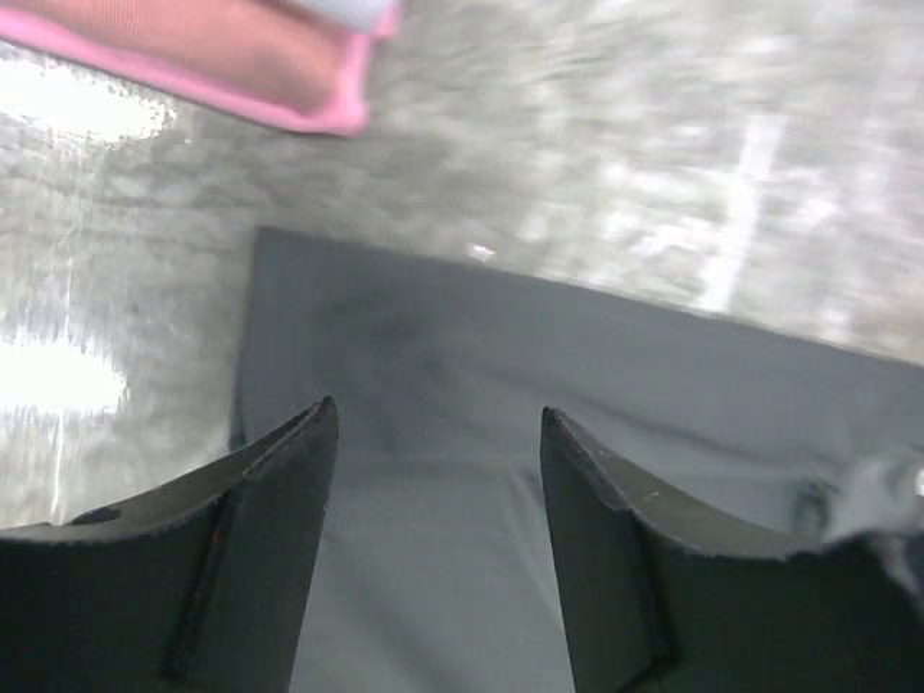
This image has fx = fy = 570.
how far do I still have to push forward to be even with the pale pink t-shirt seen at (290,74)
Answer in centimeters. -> 6.6 cm
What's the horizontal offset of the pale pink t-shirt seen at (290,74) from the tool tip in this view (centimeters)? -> Left by 3.9 cm
